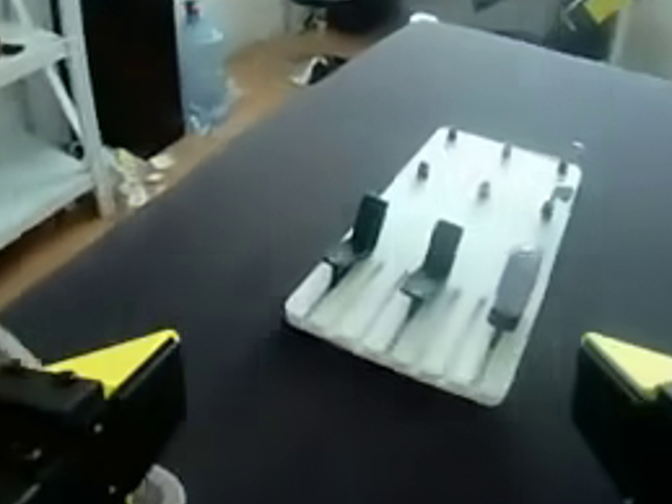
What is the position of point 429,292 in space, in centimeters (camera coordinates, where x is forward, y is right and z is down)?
(36.6, 6.2, 2.8)

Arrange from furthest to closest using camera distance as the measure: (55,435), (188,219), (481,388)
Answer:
(188,219)
(481,388)
(55,435)

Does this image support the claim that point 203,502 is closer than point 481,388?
Yes

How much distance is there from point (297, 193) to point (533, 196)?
0.21 m

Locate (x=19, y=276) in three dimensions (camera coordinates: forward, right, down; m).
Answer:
(1.363, -0.890, 0.109)

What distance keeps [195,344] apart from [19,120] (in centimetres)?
177.4

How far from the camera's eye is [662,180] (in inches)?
19.82

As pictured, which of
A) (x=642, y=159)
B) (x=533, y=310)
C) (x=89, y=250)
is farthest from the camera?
(x=642, y=159)

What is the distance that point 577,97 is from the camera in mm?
655

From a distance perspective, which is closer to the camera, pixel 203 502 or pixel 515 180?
pixel 203 502

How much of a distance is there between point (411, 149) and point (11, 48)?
3.866ft

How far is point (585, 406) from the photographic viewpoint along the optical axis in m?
0.10

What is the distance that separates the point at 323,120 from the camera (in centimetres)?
58.3

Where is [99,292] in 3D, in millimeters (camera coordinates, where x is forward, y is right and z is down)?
(379, -174, 36)

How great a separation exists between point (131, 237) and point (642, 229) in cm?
44.5

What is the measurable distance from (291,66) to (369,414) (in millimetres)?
2347

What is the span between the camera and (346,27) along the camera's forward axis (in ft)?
9.00

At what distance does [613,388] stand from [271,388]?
0.26 m

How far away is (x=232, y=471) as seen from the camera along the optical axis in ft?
0.93

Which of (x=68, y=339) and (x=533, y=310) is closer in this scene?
(x=68, y=339)

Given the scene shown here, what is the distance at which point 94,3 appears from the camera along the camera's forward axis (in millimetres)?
1400

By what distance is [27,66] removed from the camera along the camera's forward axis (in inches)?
45.64

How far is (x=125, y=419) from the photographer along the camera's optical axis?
0.284 feet
